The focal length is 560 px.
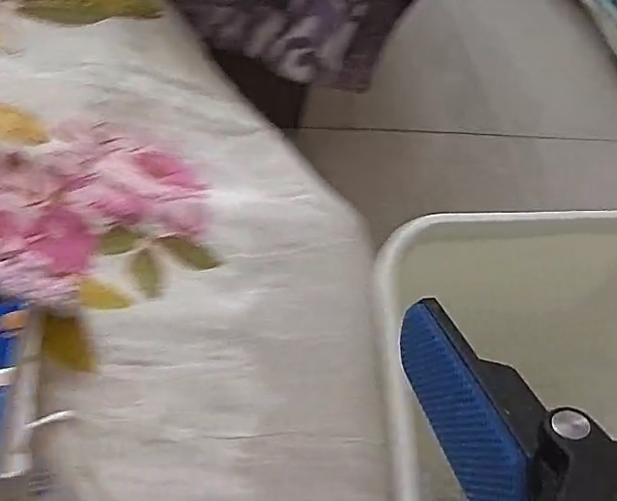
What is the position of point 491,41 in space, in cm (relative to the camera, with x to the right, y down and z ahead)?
(30.8, -32.1, 83.4)

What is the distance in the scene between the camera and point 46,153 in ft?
0.88

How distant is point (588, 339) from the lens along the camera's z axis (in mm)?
390

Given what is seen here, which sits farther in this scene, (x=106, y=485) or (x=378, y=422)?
(x=378, y=422)

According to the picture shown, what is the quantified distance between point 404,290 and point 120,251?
0.14m

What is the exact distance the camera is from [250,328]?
0.25m

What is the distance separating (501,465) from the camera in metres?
0.08

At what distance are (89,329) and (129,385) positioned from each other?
31mm

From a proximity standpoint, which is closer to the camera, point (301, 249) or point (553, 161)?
point (301, 249)

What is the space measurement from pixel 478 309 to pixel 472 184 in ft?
1.13

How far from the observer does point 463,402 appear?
0.09m

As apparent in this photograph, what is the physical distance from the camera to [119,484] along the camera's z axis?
0.20 metres

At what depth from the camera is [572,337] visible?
404 mm

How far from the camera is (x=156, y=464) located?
211mm

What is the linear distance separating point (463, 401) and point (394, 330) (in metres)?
0.16

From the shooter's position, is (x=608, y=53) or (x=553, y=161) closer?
(x=553, y=161)

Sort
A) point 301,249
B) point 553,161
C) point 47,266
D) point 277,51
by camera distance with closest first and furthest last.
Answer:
point 47,266 → point 301,249 → point 277,51 → point 553,161

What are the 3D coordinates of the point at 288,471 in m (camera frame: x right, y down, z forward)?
(-0.005, 0.091, 0.220)

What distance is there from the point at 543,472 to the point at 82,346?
202 mm

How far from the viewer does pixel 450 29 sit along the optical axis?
82.9 centimetres

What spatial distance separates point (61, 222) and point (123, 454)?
117 mm

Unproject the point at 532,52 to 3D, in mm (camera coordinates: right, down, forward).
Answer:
(385, -308, 843)

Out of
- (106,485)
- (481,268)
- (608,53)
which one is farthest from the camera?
(608,53)
